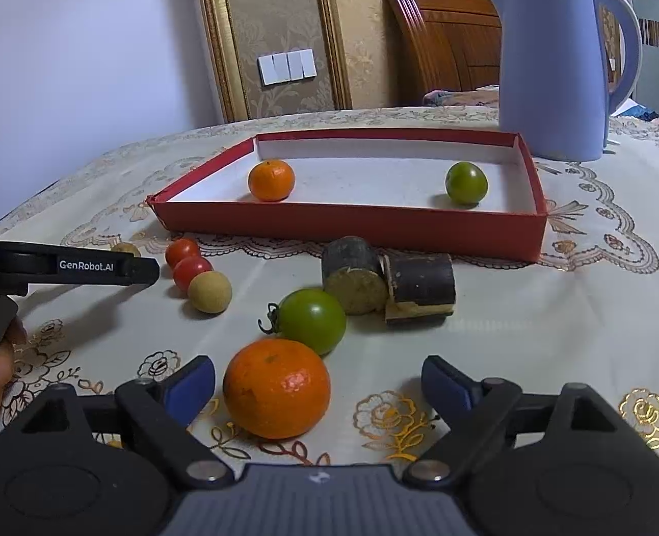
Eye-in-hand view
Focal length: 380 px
Say the depth of the spot at x=299, y=508.
(A) 7.4 centimetres
(B) 3.2 centimetres
(C) 4.8 centimetres
(D) 11.1 centimetres
Answer: (C) 4.8 centimetres
What's the 3D distance the spot at x=190, y=153 to the spot at x=299, y=508?
(A) 19.7 centimetres
(B) 11.0 centimetres
(C) 62.9 centimetres
(D) 35.2 centimetres
Answer: (C) 62.9 centimetres
Quick one: the spot at x=592, y=218 or the spot at x=211, y=90, which is farther out from the camera?
(A) the spot at x=211, y=90
(B) the spot at x=592, y=218
Answer: (A) the spot at x=211, y=90
How far away from the viewer does the spot at x=548, y=244 sit?
(A) 2.8 centimetres
(B) 5.6 centimetres
(C) 23.2 centimetres
(D) 11.4 centimetres
Answer: (C) 23.2 centimetres
Roughly how far is the spot at x=211, y=90 from the spot at x=592, y=218 in the actual scene?
(A) 104.3 centimetres
(B) 64.9 centimetres
Answer: (A) 104.3 centimetres
What is the distance between the spot at x=47, y=37 and the spot at x=252, y=183, measured point to point?
(A) 353.2 centimetres
(B) 96.2 centimetres
(C) 676.9 centimetres
(D) 184.3 centimetres
Answer: (B) 96.2 centimetres
For this image, determine the depth of the spot at x=252, y=183.
(A) 60.9 centimetres
(B) 110.1 centimetres
(C) 33.7 centimetres
Answer: (C) 33.7 centimetres
